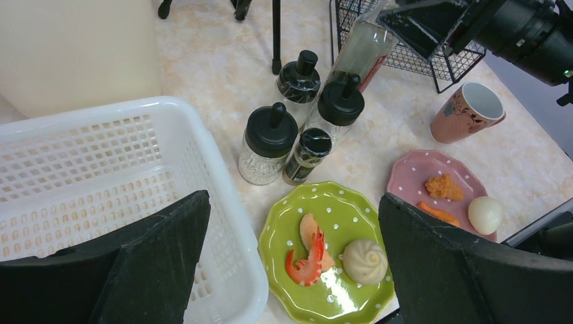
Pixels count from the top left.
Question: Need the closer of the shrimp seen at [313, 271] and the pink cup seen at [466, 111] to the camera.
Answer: The shrimp

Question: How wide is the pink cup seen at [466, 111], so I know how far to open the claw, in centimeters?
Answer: Approx. 7.9cm

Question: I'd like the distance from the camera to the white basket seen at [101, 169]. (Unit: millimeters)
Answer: Approx. 354mm

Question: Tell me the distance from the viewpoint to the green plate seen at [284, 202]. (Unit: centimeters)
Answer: Approx. 40.6cm

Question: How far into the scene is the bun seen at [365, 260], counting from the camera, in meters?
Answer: Approx. 0.368m

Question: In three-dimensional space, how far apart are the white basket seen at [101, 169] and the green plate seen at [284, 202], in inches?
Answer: Approx. 9.2in

